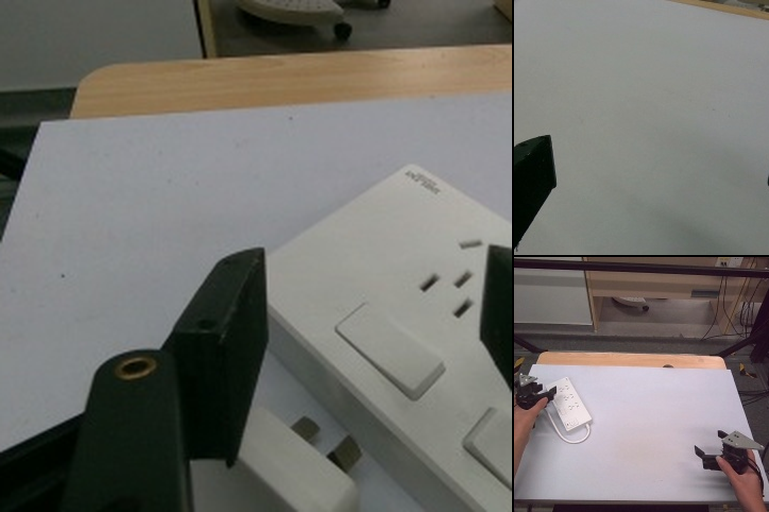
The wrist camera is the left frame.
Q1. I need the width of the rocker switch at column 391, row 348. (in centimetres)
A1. It's about 1.4 cm across.

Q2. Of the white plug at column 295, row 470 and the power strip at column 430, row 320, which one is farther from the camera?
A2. The farther one is the power strip.

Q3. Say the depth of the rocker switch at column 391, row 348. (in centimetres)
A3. About 12.7 cm.

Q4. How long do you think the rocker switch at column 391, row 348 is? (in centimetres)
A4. 3.0 cm, roughly.

